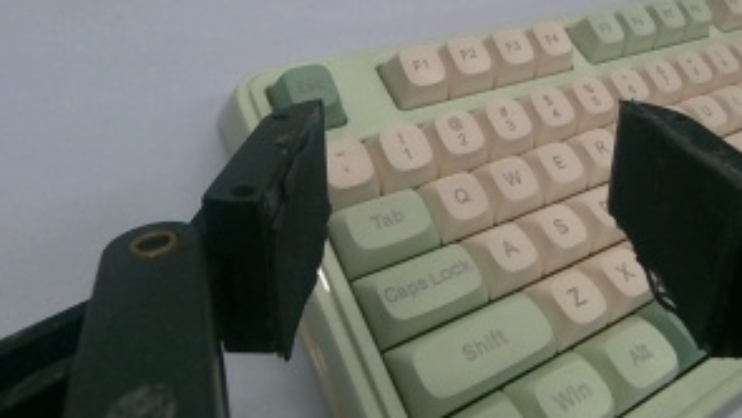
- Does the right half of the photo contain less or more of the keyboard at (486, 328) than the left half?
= more
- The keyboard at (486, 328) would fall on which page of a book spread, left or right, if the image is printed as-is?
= right
